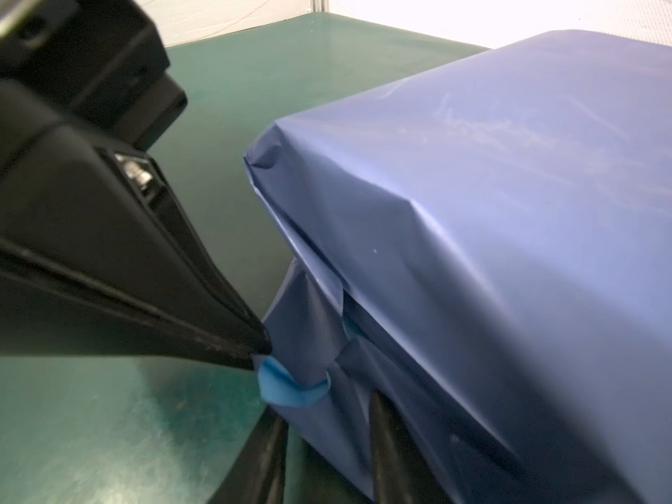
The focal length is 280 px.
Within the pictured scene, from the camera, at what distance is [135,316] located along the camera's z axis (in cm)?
7.1

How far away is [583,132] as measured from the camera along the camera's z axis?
8.8 centimetres

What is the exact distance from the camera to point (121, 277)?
6.6 cm

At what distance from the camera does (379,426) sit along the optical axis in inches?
3.24

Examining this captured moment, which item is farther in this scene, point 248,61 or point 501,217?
point 248,61

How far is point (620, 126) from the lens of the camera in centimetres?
9.1

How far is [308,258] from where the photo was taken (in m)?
0.10

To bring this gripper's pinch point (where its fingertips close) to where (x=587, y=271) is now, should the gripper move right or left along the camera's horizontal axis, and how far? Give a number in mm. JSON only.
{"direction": "right", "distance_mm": 53}

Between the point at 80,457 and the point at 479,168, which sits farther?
the point at 80,457

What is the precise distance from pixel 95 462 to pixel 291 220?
4.41 inches

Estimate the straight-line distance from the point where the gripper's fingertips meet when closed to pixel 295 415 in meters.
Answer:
0.02

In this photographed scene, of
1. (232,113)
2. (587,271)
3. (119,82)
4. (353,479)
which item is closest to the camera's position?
(587,271)

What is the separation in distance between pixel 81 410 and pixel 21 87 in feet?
0.39

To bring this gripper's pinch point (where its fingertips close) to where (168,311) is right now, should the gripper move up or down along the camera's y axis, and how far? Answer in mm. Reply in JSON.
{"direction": "up", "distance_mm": 32}

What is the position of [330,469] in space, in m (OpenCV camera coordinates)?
(-0.002, 0.074, 0.105)

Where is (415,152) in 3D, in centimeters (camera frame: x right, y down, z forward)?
(2.2, -2.6, 8.0)

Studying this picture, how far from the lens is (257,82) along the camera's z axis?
351mm

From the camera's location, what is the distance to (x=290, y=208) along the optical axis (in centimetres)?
10.3

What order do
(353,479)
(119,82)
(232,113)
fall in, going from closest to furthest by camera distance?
(119,82), (353,479), (232,113)

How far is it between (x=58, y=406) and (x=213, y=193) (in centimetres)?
13.9

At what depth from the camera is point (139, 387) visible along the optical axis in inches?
4.79

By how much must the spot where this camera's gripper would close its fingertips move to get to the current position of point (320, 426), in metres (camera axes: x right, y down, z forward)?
(-0.002, 0.014, 0.011)

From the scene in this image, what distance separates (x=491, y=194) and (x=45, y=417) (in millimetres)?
180

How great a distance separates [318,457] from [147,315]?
78 millimetres

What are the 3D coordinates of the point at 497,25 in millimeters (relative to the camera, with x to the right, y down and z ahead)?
(245, -325, 430)

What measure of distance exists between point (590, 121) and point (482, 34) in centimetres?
48.0

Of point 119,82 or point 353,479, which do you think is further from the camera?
point 353,479
